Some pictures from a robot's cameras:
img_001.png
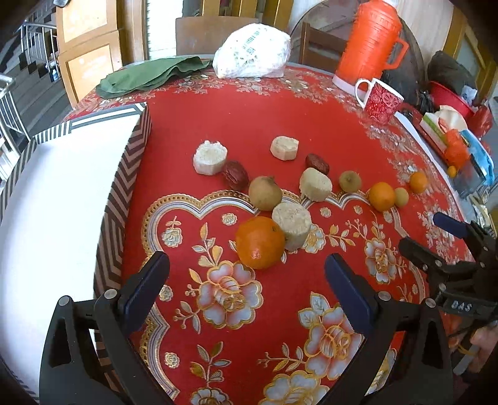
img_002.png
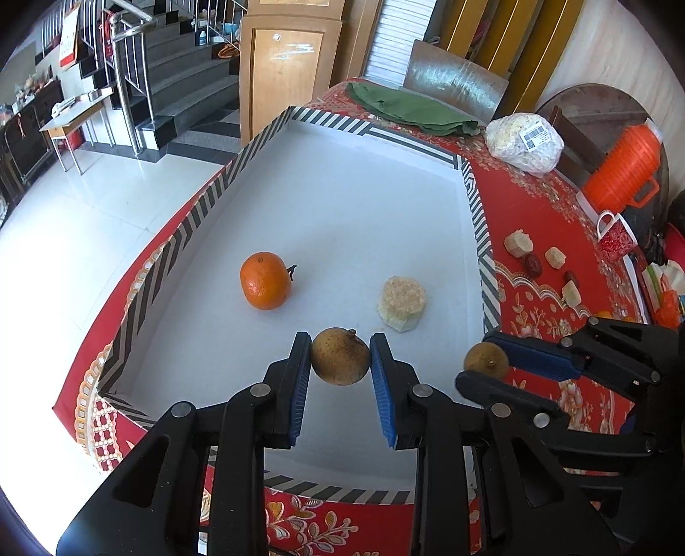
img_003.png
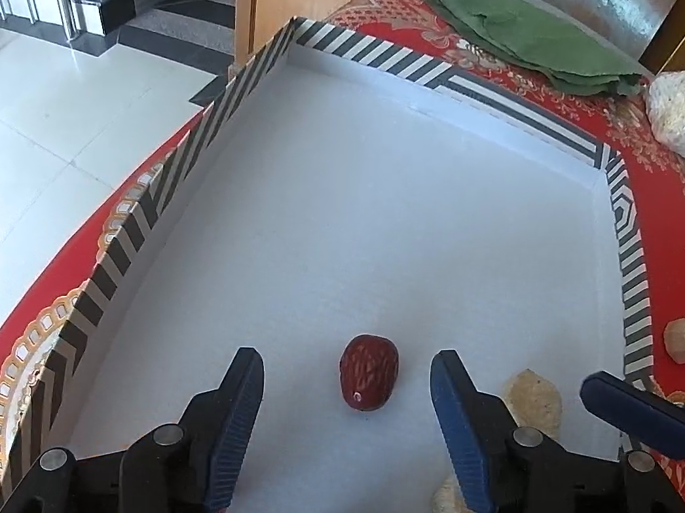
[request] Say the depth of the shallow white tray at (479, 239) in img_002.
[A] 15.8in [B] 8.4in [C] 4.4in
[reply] B
